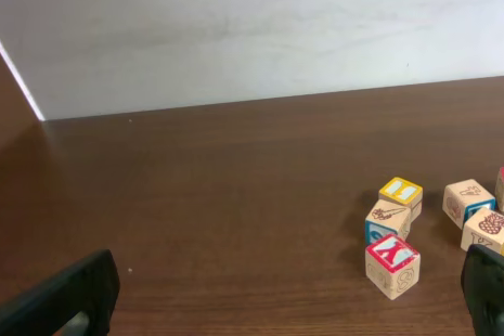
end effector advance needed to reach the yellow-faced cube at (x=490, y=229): 14.7 centimeters.
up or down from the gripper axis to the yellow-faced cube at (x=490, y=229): Down.
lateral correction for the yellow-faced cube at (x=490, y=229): Right.
